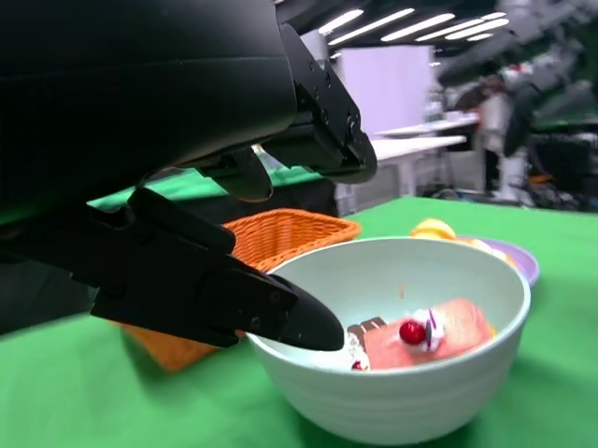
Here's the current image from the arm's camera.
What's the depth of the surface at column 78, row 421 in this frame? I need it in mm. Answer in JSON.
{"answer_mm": 314}

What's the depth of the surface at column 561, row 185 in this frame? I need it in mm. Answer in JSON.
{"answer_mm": 2476}

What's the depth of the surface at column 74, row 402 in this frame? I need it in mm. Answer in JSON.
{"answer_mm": 337}

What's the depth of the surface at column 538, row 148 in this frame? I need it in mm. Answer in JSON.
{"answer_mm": 2622}

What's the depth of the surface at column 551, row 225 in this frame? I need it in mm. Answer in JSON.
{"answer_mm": 581}

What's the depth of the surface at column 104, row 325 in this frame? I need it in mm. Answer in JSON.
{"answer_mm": 463}

